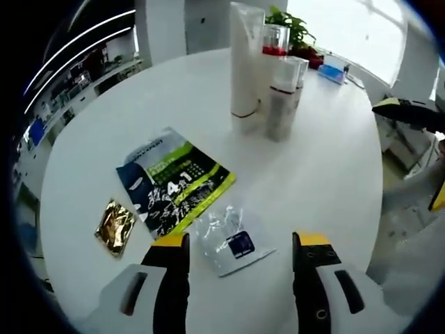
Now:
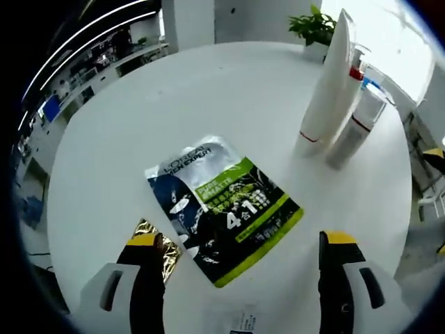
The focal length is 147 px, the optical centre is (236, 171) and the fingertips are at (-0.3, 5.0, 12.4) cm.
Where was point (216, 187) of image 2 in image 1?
[162, 165]
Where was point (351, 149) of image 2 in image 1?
[279, 116]
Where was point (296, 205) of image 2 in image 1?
[227, 171]
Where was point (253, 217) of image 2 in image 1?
[188, 183]
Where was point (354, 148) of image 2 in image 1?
[281, 114]
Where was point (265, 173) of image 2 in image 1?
[202, 151]
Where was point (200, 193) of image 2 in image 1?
[150, 171]
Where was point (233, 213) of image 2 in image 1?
[172, 182]
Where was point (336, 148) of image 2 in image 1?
[267, 120]
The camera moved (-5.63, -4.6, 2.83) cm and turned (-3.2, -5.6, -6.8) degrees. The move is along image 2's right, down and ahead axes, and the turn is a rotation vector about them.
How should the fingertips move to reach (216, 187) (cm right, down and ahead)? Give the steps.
In image 1: (162, 165)
Lens distortion: small
Corrected for the turn = (162, 165) rotated by (3.2, 5.6, 6.8) degrees = (180, 150)
Parallax in y = 150 - 187 = -37 px
Pixels from centre = 150 - 171 = -21 px
Depth = (focal length × move down - pixels from centre × move ahead) / parallax = (147 × (-4.6) - (-21) × 2.83) / (-37) = (-676.2 - (-59.43)) / (-37) = -616.77 / (-37) = 16.7 cm
Right of the camera = (x - centre x) × depth / focal length = (216 - 236) × 16.7 / 147 = -2.3 cm
Down from the camera = (y - centre y) × depth / focal length = (187 - 171) × 16.7 / 147 = 1.8 cm
From the fingertips = (right, down, depth) - fingertips = (-2.3, 1.8, 16.7) - (-0.3, 5.0, 12.4) = (-2.0, -3.2, 4.3) cm
Between the fingers? no
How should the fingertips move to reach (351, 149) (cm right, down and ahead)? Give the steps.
In image 1: (279, 116)
Lens distortion: too large to triangulate
Depth ≈ 13.6 cm
Right of the camera ≈ 13.8 cm
Down from the camera ≈ -2.7 cm
From the fingertips = (right, down, depth) - fingertips = (13.8, -2.7, 13.6) - (-0.3, 5.0, 12.4) = (14.1, -7.7, 1.2) cm
Between the fingers? no
